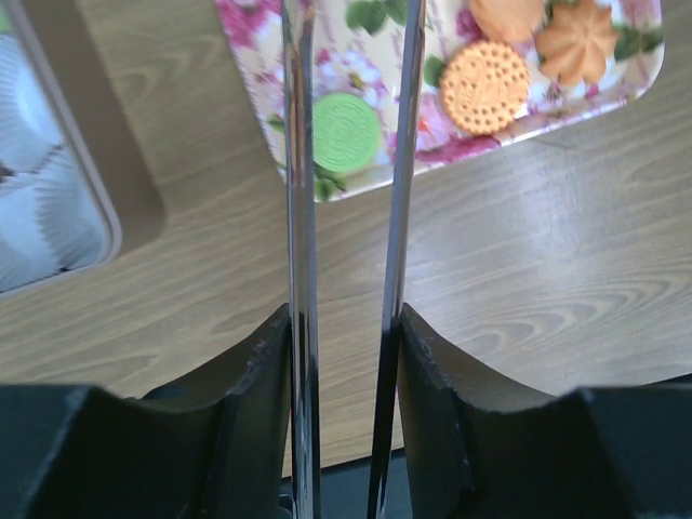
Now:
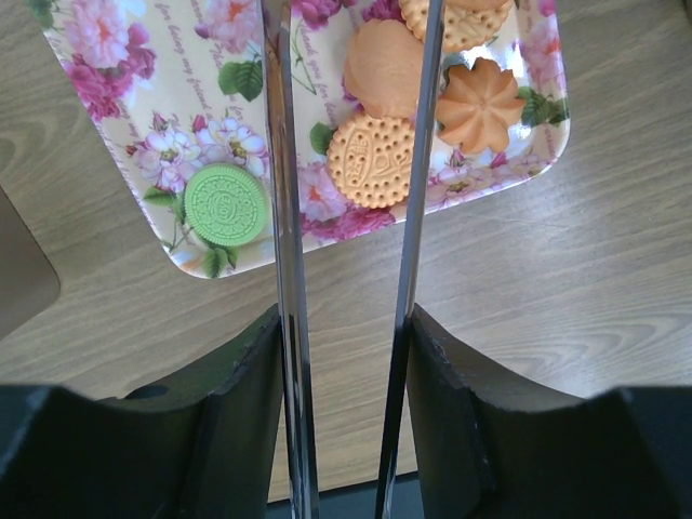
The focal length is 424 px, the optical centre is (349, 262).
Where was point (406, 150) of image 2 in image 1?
[513, 77]
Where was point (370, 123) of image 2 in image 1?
[483, 51]
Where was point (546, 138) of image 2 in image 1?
[639, 67]
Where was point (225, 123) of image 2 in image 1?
[347, 56]
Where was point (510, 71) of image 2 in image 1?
[608, 6]
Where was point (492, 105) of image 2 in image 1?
[594, 34]
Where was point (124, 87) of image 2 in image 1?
[259, 23]
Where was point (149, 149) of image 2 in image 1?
[273, 81]
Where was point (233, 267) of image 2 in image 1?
[343, 191]
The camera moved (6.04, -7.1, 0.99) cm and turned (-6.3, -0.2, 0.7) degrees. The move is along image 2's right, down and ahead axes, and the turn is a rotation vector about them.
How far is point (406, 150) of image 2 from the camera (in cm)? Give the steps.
Match in image 1: (513, 77)
Lens distortion: small
Without the rotation = (513, 77) rotated by (6.3, 0.2, -0.7) degrees = (521, 16)
Shift in y = 16 - 150 = -134 px
Pixels from centre = 16 - 262 = -246 px
Depth = (focal length * move down - pixels from centre * move ahead) / shift = (424 * (-7.1) - (-246) * 0.99) / (-134) = (-3010.4 - (-243.54)) / (-134) = -2766.86 / (-134) = 20.6 cm
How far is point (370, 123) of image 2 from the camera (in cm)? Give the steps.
Match in image 1: (483, 51)
Lens distortion: small
Without the rotation = (483, 51) rotated by (6.3, 0.2, -0.7) degrees = (490, -13)
Shift in y = -13 - 123 = -136 px
Pixels from centre = -13 - 262 = -275 px
Depth = (focal length * move down - pixels from centre * move ahead) / shift = (424 * (-7.1) - (-275) * 0.99) / (-136) = (-3010.4 - (-272.25)) / (-136) = -2738.15 / (-136) = 20.1 cm
